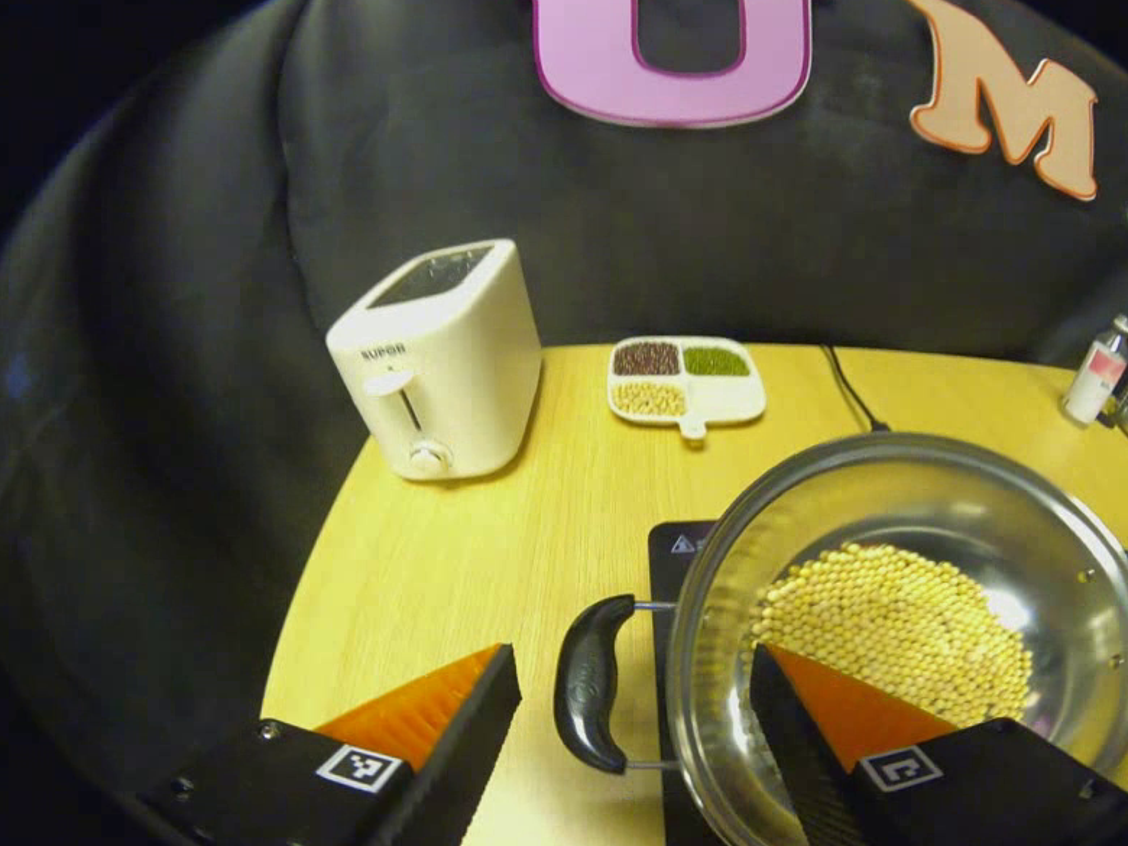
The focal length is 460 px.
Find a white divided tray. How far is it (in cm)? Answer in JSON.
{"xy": [686, 379], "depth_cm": 43.8}
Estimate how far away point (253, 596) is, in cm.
42.1
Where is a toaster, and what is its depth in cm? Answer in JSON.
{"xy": [440, 362], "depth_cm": 27.1}
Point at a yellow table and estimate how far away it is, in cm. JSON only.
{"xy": [430, 571], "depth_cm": 29.7}
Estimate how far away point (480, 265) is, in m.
0.328
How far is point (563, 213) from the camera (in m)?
0.401
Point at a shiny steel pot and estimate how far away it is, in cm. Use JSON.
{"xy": [916, 628], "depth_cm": 19.3}
